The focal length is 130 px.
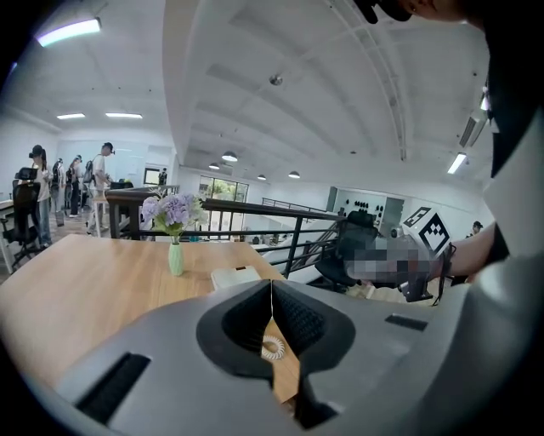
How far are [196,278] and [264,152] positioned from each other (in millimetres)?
5898

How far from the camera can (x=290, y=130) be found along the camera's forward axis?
3.80 m

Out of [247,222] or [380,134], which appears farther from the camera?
[247,222]

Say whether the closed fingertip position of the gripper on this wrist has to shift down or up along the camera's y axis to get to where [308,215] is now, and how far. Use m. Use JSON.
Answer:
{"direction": "up", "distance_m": 0.087}

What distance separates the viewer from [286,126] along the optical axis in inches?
142.09

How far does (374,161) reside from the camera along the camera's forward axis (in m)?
4.06

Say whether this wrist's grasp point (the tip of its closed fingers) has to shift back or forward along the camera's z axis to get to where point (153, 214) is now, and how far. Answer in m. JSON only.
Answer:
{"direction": "forward", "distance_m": 0.153}

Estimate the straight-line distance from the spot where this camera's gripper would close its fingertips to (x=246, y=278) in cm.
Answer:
34.7

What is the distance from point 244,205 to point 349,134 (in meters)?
4.40

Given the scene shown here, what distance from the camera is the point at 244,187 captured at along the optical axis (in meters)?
6.56

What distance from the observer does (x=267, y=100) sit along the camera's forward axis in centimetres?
260.8

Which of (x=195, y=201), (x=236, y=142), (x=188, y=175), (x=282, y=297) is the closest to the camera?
(x=282, y=297)

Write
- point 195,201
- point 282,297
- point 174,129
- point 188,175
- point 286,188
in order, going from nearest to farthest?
point 282,297 → point 195,201 → point 174,129 → point 188,175 → point 286,188

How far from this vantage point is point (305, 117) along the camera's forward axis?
10.099 feet

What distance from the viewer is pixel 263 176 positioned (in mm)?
6488

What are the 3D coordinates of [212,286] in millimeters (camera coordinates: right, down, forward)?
(-208, 242, 400)

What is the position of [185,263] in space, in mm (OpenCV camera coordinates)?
(-372, 199, 485)

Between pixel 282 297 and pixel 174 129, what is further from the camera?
pixel 174 129

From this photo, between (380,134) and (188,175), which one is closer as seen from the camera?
(380,134)

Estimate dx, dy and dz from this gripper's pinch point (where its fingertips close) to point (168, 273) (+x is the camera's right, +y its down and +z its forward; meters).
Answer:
(-0.397, 0.159, 0.282)

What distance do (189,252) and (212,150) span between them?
607.4 centimetres

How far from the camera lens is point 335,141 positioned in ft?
12.83

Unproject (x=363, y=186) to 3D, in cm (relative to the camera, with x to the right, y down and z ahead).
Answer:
(404.5, -136.6, 486.9)

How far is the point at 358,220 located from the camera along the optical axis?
154.1cm

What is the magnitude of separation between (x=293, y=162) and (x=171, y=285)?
6525 mm

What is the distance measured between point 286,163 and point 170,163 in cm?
498.6

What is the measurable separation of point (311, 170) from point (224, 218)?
4710 mm
